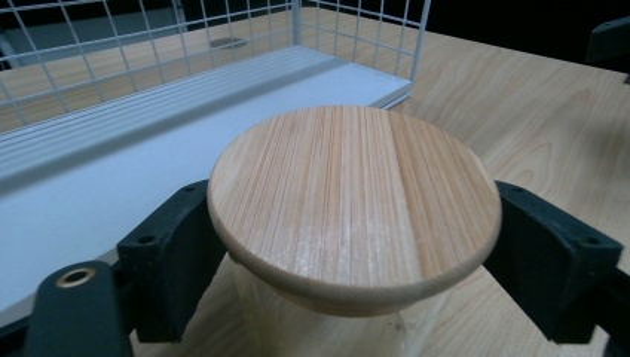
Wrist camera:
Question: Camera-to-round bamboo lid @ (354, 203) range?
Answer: 2.7 in from the camera.

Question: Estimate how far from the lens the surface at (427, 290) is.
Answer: About 1.8 in from the camera.

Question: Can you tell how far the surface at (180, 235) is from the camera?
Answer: About 2.7 in.

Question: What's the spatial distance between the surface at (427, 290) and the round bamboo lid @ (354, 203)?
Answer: It's about 1.0 in.

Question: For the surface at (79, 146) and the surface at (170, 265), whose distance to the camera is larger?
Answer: Looks like the surface at (79, 146).

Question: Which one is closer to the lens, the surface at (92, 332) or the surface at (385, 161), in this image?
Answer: The surface at (92, 332).

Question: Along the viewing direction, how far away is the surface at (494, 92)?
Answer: That's 12.6 in.

